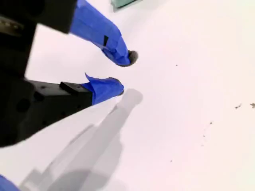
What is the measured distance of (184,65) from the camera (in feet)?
0.46

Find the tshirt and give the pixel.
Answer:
(124, 3)

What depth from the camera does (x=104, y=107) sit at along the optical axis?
0.15 meters
